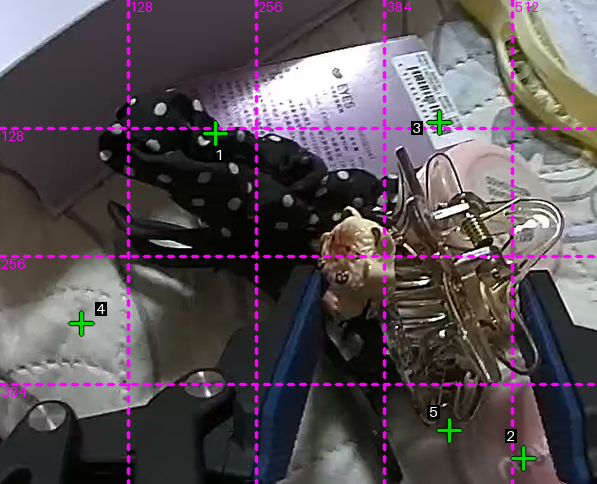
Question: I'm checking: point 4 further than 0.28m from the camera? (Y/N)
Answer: N

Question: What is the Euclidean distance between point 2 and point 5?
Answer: 0.021m

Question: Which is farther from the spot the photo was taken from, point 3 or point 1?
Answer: point 3

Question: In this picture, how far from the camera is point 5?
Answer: 0.133m

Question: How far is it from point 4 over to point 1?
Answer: 0.074m

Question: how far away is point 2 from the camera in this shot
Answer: 0.123m

